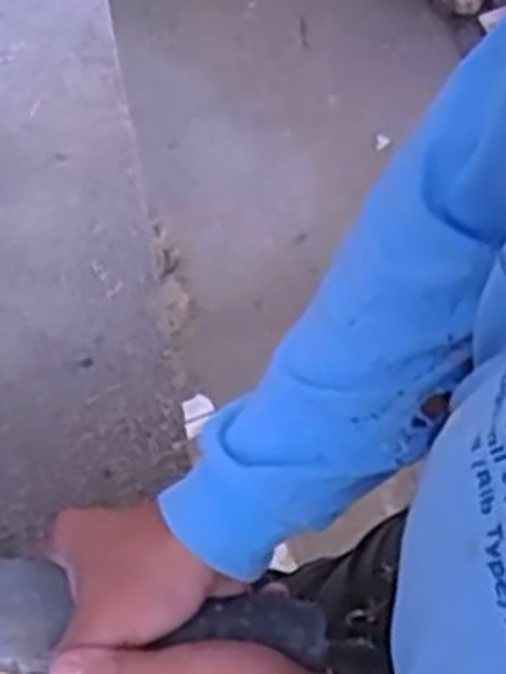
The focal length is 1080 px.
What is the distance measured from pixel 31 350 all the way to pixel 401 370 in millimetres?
317

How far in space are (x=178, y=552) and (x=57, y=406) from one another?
205 millimetres

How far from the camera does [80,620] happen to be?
0.507 metres

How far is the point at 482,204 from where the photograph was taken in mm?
428

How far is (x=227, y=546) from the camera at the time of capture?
510mm

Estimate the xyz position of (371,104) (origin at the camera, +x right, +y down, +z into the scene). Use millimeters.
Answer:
(186, -373, 1757)

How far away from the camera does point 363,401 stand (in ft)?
1.551

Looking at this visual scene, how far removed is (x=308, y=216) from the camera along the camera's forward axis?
166.9 centimetres

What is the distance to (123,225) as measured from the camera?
766 mm

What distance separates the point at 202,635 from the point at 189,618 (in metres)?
0.011

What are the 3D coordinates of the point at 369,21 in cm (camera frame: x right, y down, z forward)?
(19.2, -53.2, 184.4)

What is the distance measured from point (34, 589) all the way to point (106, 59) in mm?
467

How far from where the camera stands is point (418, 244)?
445 millimetres

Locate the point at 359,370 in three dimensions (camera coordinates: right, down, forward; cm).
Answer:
(4.5, 1.4, 47.0)

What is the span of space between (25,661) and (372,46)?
4.844 feet

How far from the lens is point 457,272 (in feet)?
1.438

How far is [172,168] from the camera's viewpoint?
1.679 meters

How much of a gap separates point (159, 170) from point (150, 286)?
95.8 centimetres
